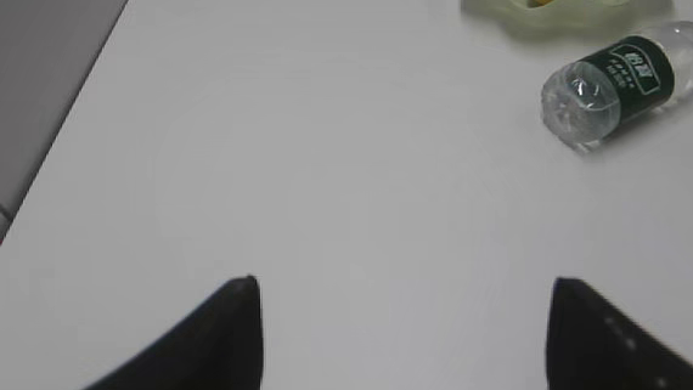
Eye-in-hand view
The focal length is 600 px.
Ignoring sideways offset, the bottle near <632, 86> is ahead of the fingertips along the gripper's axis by 311 millimetres.
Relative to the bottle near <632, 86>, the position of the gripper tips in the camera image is lower.
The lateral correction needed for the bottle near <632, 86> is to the right.
